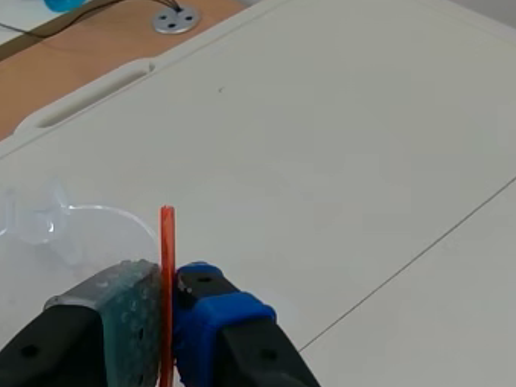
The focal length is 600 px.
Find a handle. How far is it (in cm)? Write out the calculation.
Position in the image: (122, 76)
Edge pixels: (16, 133), (151, 62)
Size in the image = √((151 − 16)² + (133 − 62)²) = 153 px
Actual size ≈ 12.6 cm
Depth = focal length × actual size ÷ size in the image = 600 × 12.6 ÷ 153 = 49.4 cm
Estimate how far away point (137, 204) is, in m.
0.390
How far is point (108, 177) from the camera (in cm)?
40.6
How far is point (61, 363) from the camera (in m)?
0.087
